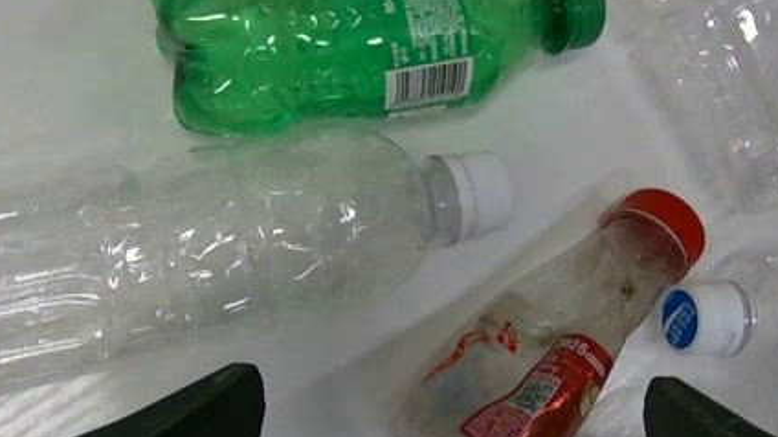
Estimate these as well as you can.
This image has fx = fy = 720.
Input: Reading the photo row by row from the bottom, which of the green bottle at 388,24 or the red-labelled bottle at 501,404 would you reach first?
Output: the red-labelled bottle
Input: If the picture loses rows of pixels from its bottom, does the red-labelled bottle at 501,404 outlast the green bottle at 388,24?
Output: no
